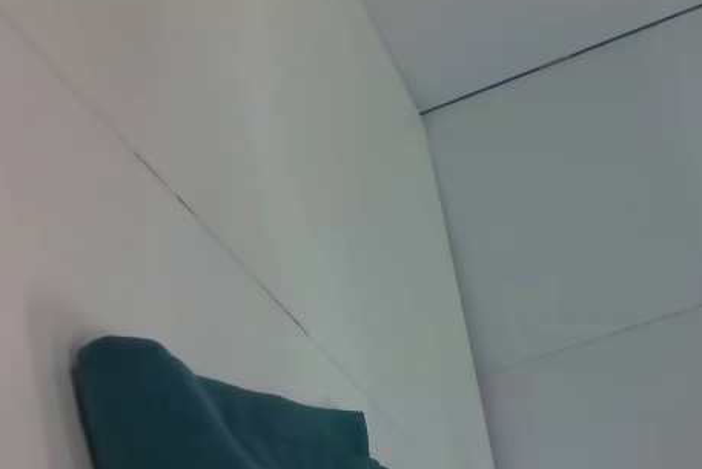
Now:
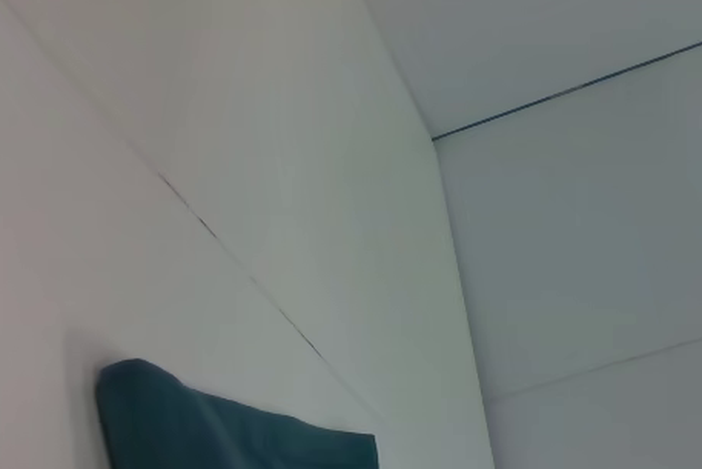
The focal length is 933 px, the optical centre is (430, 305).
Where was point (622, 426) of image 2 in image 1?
[616, 398]
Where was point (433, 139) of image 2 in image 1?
[422, 113]
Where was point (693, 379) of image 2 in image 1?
[686, 348]
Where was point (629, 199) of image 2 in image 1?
[618, 170]
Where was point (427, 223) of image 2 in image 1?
[416, 200]
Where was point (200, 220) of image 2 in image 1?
[177, 200]
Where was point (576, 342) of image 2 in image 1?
[568, 315]
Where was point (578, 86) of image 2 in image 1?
[564, 58]
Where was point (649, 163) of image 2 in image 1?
[637, 133]
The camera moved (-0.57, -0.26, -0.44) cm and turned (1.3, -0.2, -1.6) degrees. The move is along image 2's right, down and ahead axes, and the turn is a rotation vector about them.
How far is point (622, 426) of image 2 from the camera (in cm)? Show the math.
Same point in image 1: (616, 398)
Lens distortion: small
Corrected for the turn = (616, 398) rotated by (-1.3, 0.2, 1.6) degrees = (617, 425)
Shift in x = 617 - 622 = -5 px, too small to triangulate
Depth by eye ≈ 94.6 cm
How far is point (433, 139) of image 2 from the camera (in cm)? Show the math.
Same point in image 1: (422, 113)
Lens distortion: small
Corrected for the turn = (422, 113) rotated by (-1.3, 0.2, 1.6) degrees = (430, 135)
Shift in y = 135 - 139 = -4 px, too small to triangulate
Depth by eye ≈ 120.5 cm
